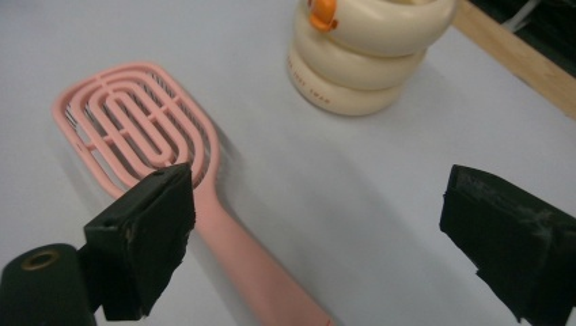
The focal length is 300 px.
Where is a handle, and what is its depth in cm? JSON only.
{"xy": [283, 306], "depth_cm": 15.4}
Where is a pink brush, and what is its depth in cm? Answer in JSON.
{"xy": [136, 128], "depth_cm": 18.4}
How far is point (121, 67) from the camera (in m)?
0.205
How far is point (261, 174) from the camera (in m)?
0.215
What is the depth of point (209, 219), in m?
0.168
